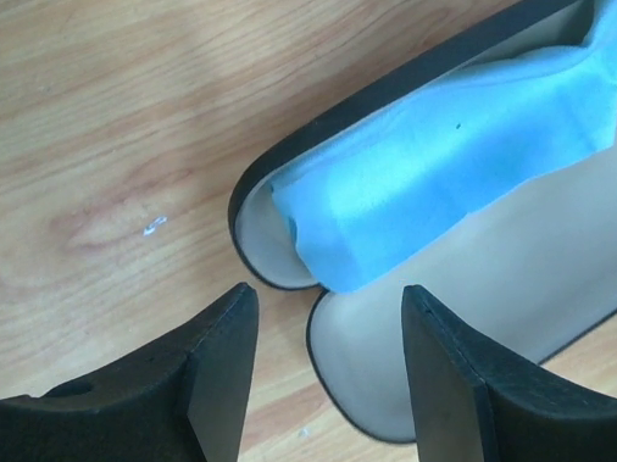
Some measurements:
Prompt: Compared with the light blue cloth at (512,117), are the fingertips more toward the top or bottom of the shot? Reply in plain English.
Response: The fingertips are closer to the bottom edge than the light blue cloth at (512,117).

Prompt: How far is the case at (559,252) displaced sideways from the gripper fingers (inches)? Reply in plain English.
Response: The lateral offset of the case at (559,252) from the gripper fingertips is 3.4 inches to the right.

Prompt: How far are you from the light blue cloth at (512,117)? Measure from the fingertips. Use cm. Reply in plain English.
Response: The distance separating the light blue cloth at (512,117) from the fingertips is 9.2 centimeters.

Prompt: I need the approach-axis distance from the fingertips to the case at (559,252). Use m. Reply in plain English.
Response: Counting only the direction the gripper points, the case at (559,252) is ahead of the jaw tips by 0.039 meters.

